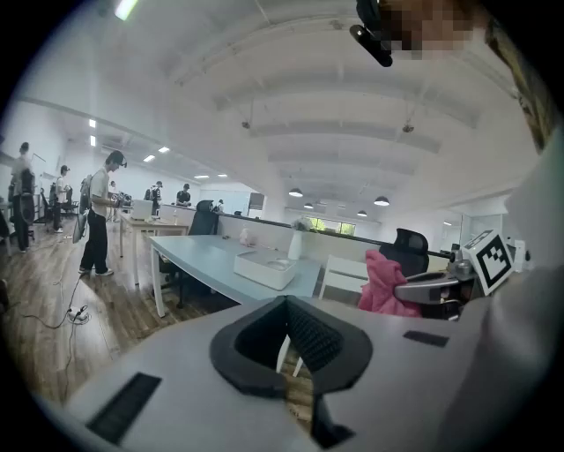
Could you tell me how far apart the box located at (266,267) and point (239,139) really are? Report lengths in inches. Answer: 171.6 inches
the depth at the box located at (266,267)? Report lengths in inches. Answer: 20.9 inches
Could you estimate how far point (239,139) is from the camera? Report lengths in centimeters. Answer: 353.2 centimeters
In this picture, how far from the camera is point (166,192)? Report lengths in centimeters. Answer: 435.0 centimeters
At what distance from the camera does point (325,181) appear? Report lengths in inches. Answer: 208.5 inches
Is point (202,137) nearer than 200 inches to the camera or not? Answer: yes
